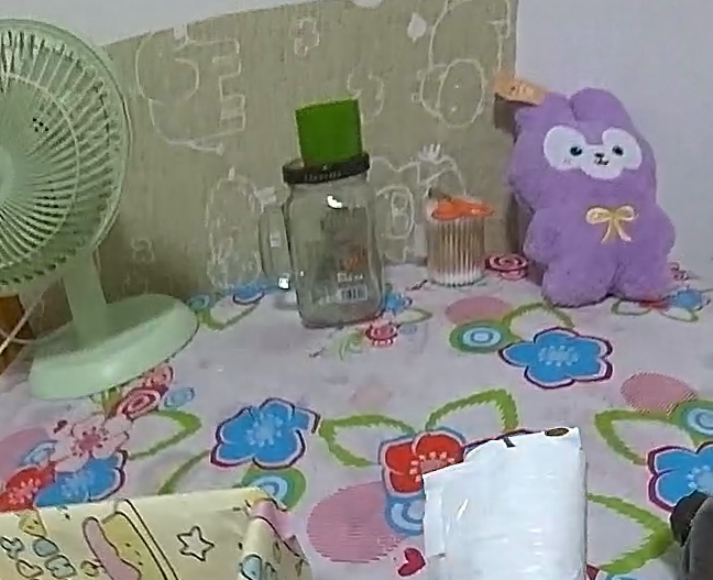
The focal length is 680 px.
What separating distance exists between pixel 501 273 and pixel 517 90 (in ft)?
0.600

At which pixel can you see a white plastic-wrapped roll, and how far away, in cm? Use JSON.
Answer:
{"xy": [515, 560], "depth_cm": 11.2}

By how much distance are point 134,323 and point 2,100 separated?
0.860 ft

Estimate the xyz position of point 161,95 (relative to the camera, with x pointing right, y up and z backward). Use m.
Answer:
(-0.202, 0.205, -0.653)

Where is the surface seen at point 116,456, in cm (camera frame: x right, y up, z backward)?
(-17.6, -10.7, -45.7)

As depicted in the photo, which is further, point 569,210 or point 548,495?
point 569,210

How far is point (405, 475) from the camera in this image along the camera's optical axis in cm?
37.9

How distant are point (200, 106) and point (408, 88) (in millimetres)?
203

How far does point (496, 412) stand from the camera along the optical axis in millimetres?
427

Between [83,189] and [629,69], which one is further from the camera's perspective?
[629,69]

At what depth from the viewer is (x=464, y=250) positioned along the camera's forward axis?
627mm

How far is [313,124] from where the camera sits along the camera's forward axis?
0.535 metres

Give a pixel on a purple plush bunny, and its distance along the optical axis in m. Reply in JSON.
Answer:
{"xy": [598, 208], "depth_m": 0.556}

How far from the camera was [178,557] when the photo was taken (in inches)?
9.35

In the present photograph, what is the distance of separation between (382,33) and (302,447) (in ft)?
1.351

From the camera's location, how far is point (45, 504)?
41.7 centimetres

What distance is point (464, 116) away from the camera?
0.661 meters

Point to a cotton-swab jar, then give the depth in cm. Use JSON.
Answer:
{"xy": [454, 252], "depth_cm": 62.9}

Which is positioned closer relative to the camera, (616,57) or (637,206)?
(637,206)

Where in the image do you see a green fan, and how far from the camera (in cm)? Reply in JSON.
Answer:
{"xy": [14, 197], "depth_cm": 45.1}

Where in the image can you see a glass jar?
(333,252)

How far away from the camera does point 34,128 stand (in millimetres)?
439
